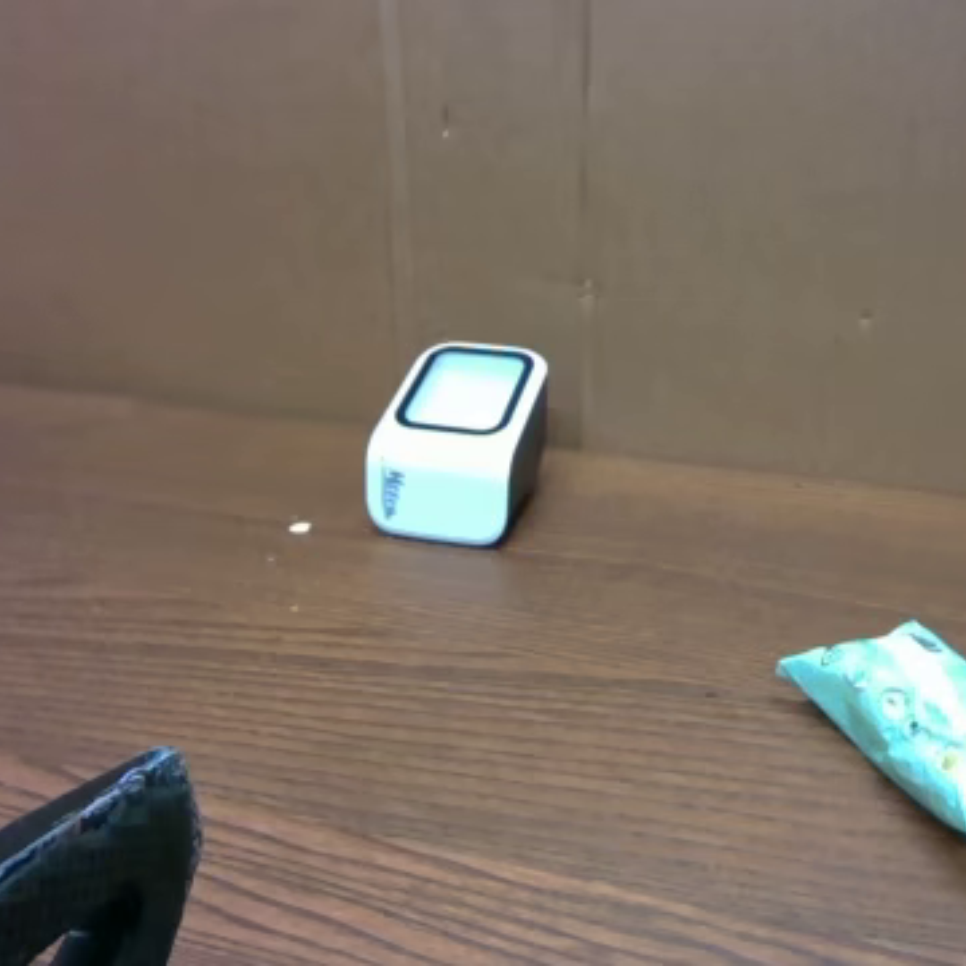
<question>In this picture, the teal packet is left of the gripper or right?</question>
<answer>right</answer>
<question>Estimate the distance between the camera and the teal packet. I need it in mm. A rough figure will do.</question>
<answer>354</answer>
